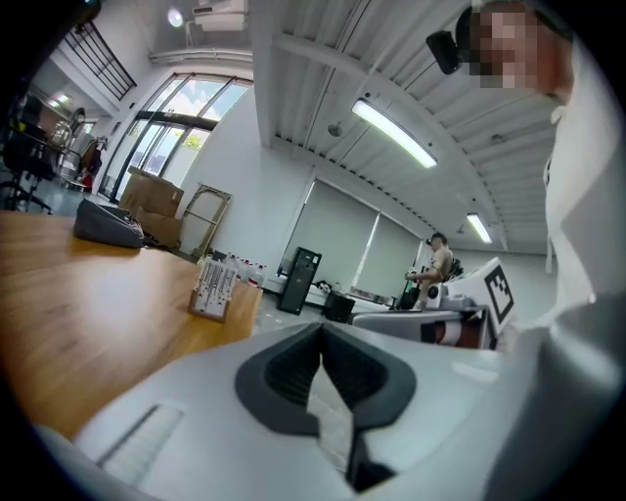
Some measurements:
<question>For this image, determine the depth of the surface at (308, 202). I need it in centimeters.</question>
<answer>approximately 293.8 cm</answer>
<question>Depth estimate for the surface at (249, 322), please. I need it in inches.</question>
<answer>approximately 15.2 in</answer>
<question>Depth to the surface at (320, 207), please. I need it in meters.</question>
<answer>approximately 3.011 m</answer>
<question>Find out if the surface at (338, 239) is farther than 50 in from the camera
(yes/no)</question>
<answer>yes</answer>
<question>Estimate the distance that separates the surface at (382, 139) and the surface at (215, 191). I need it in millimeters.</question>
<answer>approximately 2948 mm</answer>
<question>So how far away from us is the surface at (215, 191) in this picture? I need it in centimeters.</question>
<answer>approximately 233.5 cm</answer>
